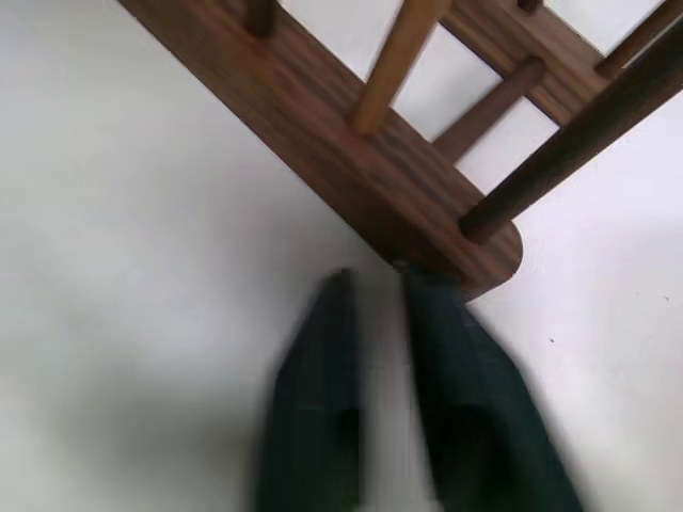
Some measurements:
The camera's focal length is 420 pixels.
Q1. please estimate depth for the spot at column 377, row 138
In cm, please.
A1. 10 centimetres.

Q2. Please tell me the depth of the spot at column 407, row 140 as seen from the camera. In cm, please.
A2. 10 centimetres.

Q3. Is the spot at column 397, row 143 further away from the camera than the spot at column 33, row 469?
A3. Yes.

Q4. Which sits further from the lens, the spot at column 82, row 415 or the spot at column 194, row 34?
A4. The spot at column 194, row 34.

